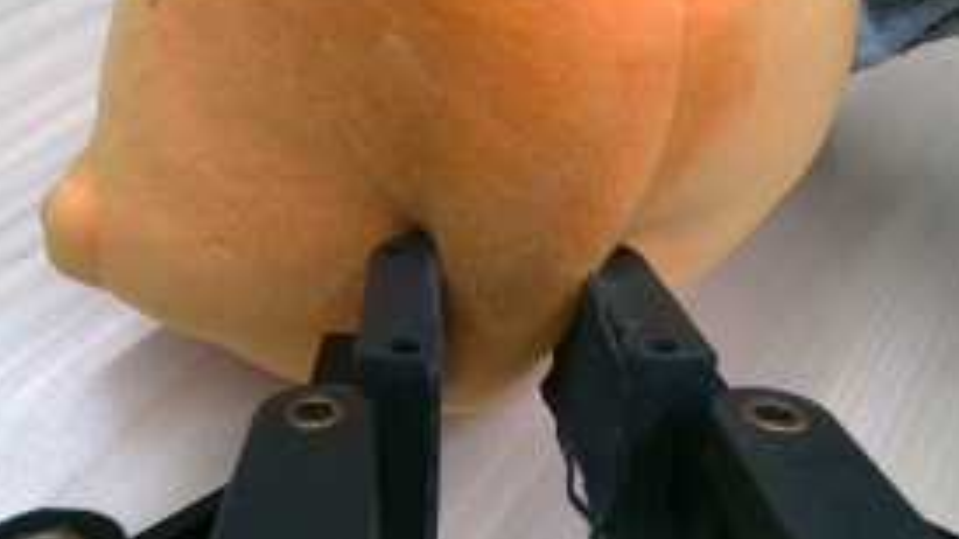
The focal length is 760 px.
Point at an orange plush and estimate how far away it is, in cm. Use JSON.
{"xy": [488, 40], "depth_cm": 9.5}
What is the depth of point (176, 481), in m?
0.14
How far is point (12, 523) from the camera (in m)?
0.06
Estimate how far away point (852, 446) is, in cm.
6.6
